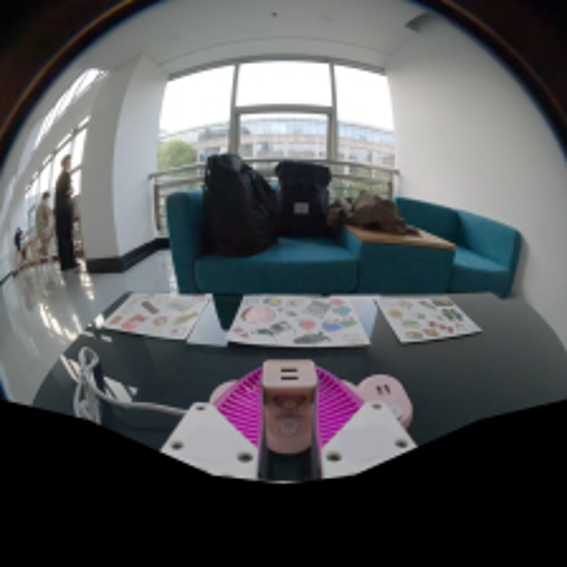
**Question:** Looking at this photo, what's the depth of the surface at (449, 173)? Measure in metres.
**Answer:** 1.311 metres

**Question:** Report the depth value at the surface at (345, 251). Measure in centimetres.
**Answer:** 84.1 centimetres

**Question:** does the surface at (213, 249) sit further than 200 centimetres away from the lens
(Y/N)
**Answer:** N

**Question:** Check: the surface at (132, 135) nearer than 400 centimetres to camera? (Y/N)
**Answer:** Y

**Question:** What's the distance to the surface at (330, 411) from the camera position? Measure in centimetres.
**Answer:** 9.6 centimetres

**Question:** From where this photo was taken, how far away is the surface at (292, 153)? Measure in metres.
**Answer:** 2.465 metres

